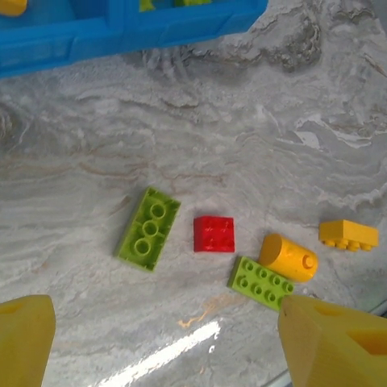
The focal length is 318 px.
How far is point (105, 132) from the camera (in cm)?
28.3
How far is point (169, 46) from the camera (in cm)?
32.5
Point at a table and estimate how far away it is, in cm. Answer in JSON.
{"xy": [61, 161], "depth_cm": 26.4}
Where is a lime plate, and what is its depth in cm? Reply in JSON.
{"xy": [260, 282], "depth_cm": 29.3}
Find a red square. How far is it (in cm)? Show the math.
Location: (213, 234)
Opposite edges: (193, 234), (234, 234)
Apparent span = 234 - 193 = 41 px
True span ≈ 3.6 cm
Depth = focal length * true span / apparent span = 318 * 3.6 / 41 = 27.9 cm
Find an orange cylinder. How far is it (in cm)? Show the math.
Location: (287, 256)
Opposite edges: (280, 274), (295, 243)
Apparent span = sqrt((295 - 280)^2 + (274 - 243)^2) = 34 px
True span ≈ 3.2 cm
Depth = focal length * true span / apparent span = 318 * 3.2 / 34 = 29.9 cm
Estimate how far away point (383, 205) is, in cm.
38.4
